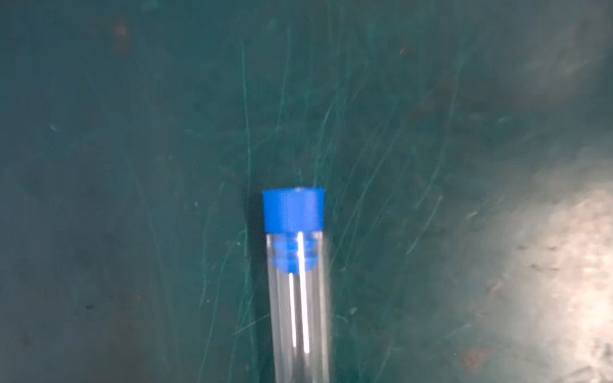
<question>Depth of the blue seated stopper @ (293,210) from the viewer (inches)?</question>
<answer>3.7 in.</answer>
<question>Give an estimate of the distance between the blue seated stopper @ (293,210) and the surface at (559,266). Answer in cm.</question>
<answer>7.3 cm.</answer>
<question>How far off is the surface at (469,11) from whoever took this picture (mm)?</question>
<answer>104 mm.</answer>
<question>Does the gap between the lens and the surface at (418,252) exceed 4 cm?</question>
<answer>Yep.</answer>
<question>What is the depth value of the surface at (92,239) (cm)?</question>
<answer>11.2 cm.</answer>
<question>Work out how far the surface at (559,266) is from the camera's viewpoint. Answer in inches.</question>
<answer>3.7 in.</answer>
